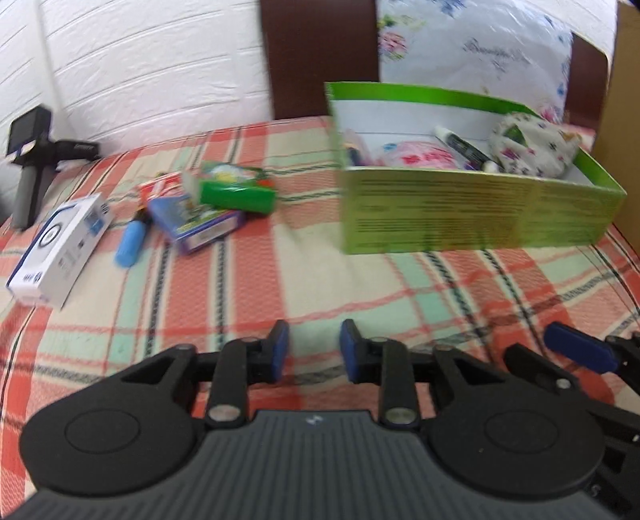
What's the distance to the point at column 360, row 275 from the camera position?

19.0 centimeters.

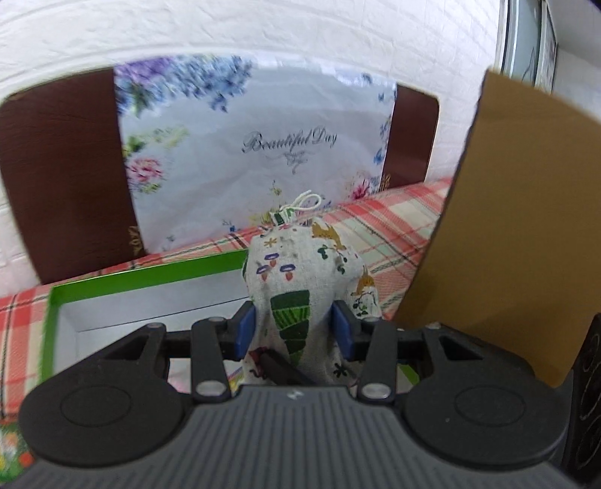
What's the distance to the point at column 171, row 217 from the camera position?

34.4 centimeters.

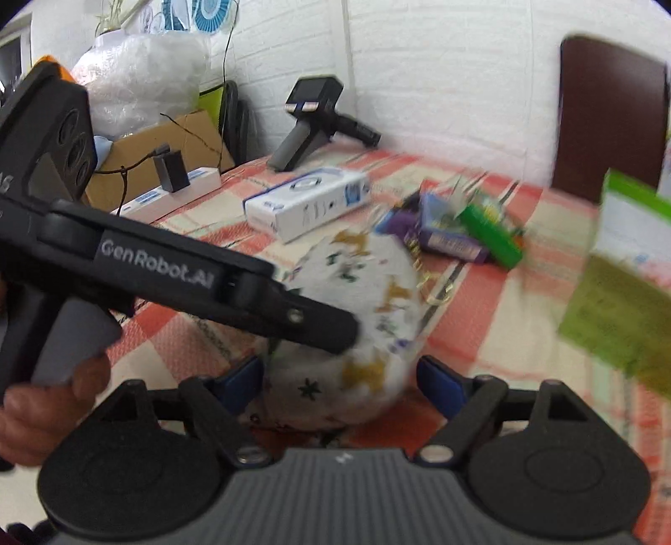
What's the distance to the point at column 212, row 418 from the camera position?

6.8 centimeters.

